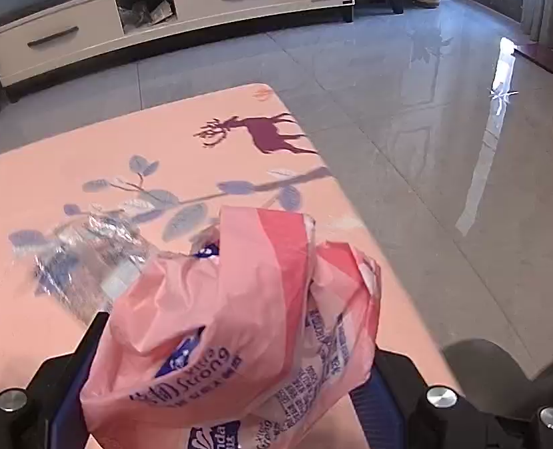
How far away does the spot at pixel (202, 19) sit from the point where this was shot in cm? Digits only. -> 158.1
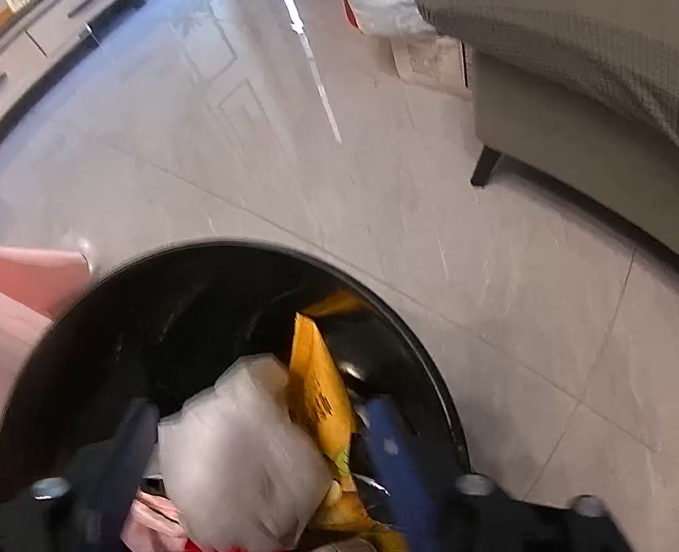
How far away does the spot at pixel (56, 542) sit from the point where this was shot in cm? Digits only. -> 5.1
